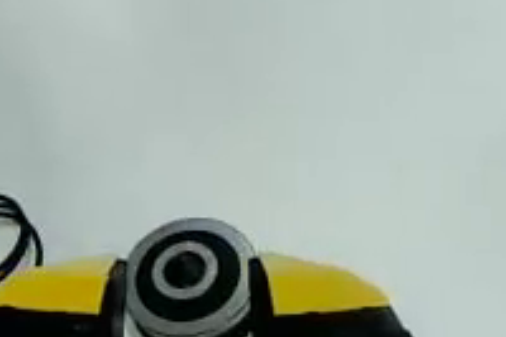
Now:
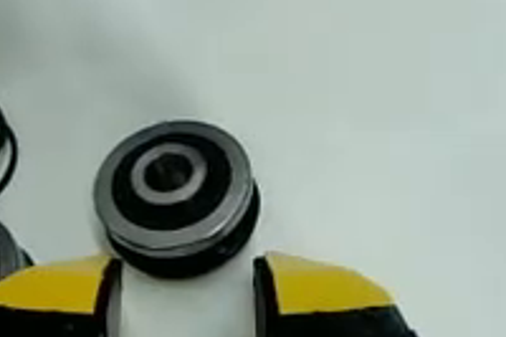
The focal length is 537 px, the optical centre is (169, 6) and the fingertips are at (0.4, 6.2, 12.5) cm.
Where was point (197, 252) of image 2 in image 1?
out of view
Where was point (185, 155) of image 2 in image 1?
[200, 253]
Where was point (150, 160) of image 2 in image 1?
[169, 258]
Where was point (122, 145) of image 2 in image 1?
[144, 241]
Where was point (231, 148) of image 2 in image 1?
[237, 239]
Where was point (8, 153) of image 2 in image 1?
[33, 249]
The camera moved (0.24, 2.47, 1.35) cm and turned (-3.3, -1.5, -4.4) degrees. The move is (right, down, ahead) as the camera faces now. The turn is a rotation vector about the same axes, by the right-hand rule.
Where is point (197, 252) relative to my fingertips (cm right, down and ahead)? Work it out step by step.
Match in image 1: out of view, so can't triangulate
Depth ≈ 11.9 cm
Right of the camera ≈ 0.7 cm
Down from the camera ≈ 5.9 cm
Offset = (right, down, depth) - fingertips = (0.7, 5.9, 11.9) - (0.4, 6.2, 12.5) = (0.3, -0.3, -0.6) cm
Between the fingers? yes
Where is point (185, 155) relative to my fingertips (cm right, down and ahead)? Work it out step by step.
Match in image 1: (200, 253)
Lens distortion: too large to triangulate
Depth ≈ 13.5 cm
Right of the camera ≈ 0.4 cm
Down from the camera ≈ 3.9 cm
Offset = (right, down, depth) - fingertips = (0.4, 3.9, 13.5) - (0.4, 6.2, 12.5) = (0.0, -2.3, 1.0) cm
Between the fingers? no
